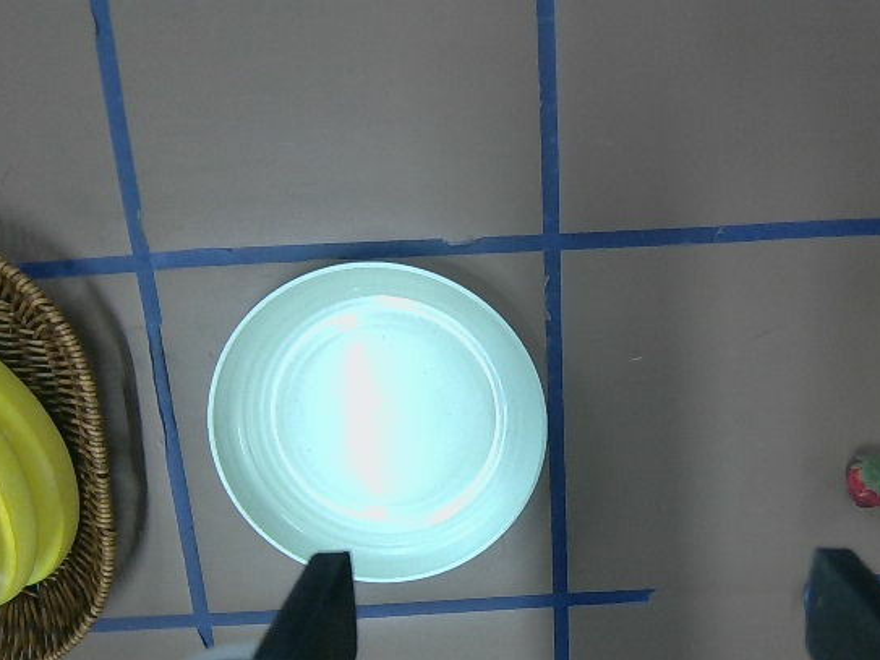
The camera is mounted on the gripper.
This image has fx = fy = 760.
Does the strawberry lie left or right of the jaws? Right.
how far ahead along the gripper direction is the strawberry About 30.8 cm.
